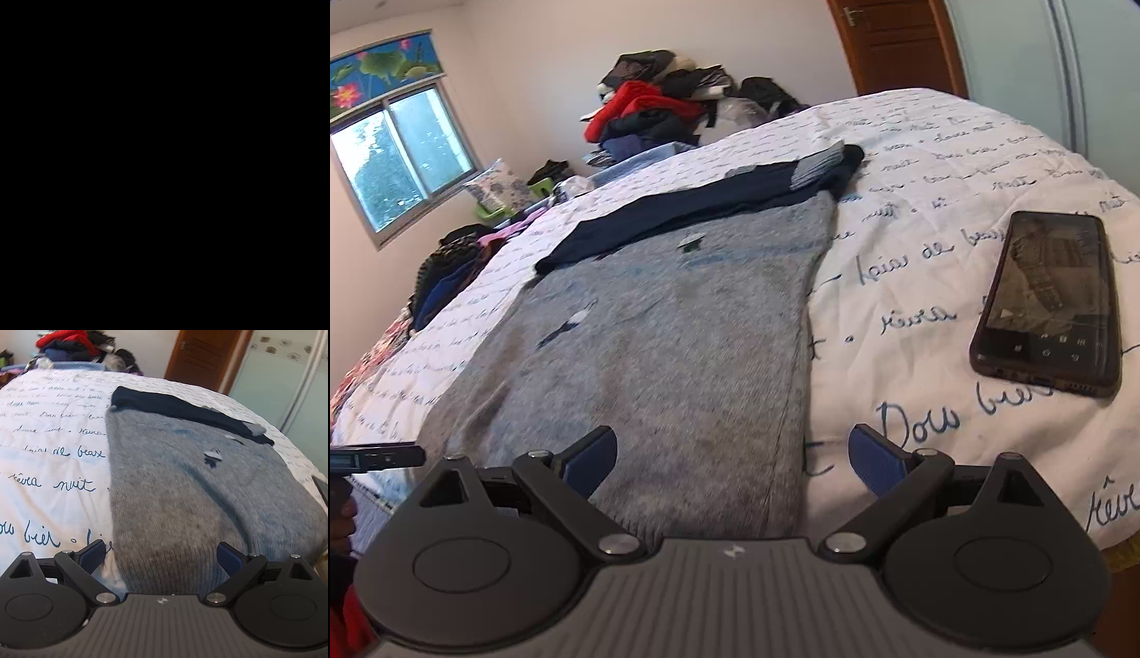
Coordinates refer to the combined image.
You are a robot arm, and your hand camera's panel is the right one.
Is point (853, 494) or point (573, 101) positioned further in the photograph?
point (573, 101)

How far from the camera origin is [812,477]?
5.93 inches

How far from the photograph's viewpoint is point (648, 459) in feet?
0.59

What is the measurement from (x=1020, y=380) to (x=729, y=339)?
0.16 metres

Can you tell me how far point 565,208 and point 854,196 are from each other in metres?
0.92

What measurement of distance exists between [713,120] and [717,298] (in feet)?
7.11

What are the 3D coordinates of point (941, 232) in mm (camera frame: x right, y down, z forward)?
(148, -70, 244)

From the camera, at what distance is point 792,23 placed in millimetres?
1954

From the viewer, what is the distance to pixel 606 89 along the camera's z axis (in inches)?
80.40

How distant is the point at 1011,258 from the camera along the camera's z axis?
186 millimetres

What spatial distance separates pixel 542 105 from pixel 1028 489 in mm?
3449

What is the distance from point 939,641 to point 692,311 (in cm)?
25.4

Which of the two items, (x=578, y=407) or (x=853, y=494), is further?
(x=578, y=407)

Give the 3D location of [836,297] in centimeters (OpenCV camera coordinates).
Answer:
(6.2, -2.0, 23.2)

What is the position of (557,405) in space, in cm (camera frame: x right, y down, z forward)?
(-12.0, 5.1, 23.9)

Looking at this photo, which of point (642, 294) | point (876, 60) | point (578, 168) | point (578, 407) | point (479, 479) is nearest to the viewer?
point (479, 479)

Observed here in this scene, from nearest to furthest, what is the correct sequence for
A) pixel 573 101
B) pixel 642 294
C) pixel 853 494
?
pixel 853 494
pixel 642 294
pixel 573 101

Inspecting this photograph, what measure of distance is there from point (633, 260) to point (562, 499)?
0.35 meters

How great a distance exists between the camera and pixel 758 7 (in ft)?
6.27

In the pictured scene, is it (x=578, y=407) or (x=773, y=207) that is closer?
(x=578, y=407)

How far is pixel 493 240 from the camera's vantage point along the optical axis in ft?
2.91

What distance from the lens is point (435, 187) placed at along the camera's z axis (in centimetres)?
202.6

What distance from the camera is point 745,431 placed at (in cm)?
16.8
